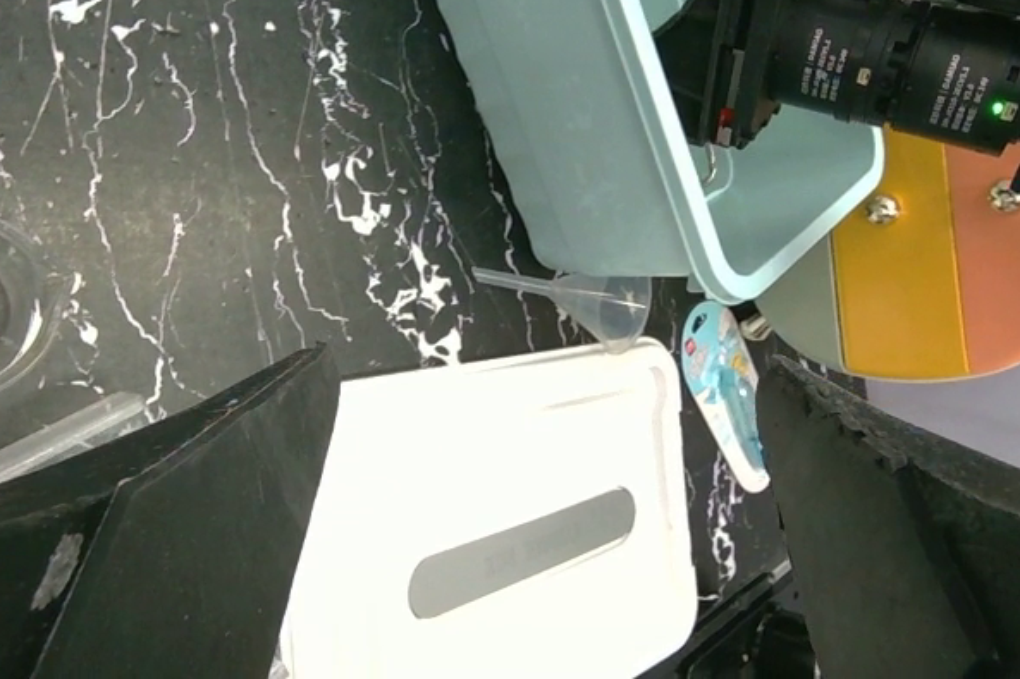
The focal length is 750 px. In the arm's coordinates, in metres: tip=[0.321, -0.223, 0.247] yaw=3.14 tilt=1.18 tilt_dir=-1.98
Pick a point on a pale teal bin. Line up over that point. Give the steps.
Pale teal bin: pixel (547, 9)
Where the gripper would land: (169, 367)
Gap right in the picture ≈ 0.122 m
Gap up in the picture ≈ 0.167 m
Picture right, in the arm's axes = (cos(yaw), sin(yaw)) = (cos(3.14), sin(3.14)) = (-1.000, 0.002)
Picture up, in the arm's axes = (-sin(yaw), cos(yaw)) = (-0.002, -1.000)
Move = gap right · picture right + gap up · picture up = 0.122 · (-1.000, 0.002) + 0.167 · (-0.002, -1.000) = (-0.122, -0.167) m
Target = tip + move = (0.321, -0.223) + (-0.122, -0.167) = (0.199, -0.390) m
Length of the move = √((-0.122)² + (-0.167)²) = 0.207 m
Lined up before moving (within 0.02 m)? 0.207 ≥ 0.02, so no
